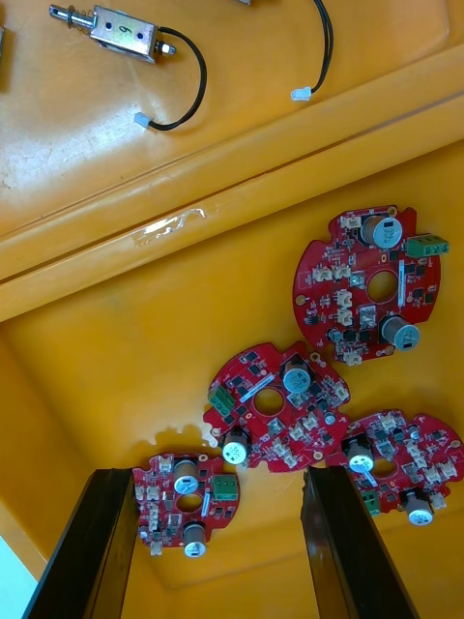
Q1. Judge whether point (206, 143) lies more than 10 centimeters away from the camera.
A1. Yes

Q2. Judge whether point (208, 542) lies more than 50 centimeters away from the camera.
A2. No

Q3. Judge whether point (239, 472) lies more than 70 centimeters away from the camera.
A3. No

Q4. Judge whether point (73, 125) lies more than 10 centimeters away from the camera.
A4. Yes

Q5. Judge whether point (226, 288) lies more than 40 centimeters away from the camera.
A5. No

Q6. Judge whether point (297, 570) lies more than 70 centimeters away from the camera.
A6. No

